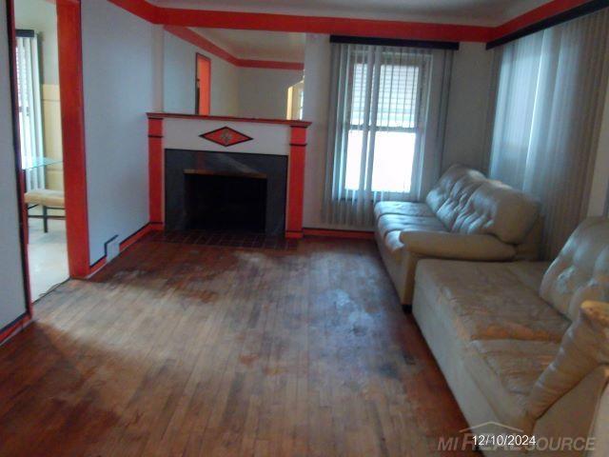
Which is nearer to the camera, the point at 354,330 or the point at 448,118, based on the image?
the point at 354,330

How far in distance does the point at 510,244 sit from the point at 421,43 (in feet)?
8.06

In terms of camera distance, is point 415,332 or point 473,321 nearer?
point 473,321

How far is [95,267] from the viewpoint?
4031mm

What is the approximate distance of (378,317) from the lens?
347 centimetres

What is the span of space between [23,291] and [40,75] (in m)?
3.48

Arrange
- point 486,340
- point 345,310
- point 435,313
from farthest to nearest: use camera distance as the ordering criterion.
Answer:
point 345,310 → point 435,313 → point 486,340

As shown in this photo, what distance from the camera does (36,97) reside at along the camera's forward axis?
18.4 feet

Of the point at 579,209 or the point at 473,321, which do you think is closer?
the point at 473,321

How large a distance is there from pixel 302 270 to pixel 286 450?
2.35 m

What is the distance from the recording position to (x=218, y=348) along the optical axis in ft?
9.56

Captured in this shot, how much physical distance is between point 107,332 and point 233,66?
6850 millimetres

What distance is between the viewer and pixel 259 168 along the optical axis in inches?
209

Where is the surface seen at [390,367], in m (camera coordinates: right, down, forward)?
(0.45, 0.73, 2.79)

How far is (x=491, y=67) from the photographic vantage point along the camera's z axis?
518 cm

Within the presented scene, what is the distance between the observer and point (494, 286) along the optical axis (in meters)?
2.87

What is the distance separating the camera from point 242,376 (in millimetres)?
2639

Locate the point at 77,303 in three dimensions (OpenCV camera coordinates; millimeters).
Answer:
(-1475, 485, 3445)

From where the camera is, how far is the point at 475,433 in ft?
7.09

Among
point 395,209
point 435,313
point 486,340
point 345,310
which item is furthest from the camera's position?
point 395,209

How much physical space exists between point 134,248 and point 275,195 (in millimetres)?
1461

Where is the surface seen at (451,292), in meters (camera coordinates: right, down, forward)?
(0.76, 0.33, 2.73)

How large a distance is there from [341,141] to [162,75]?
1895 mm
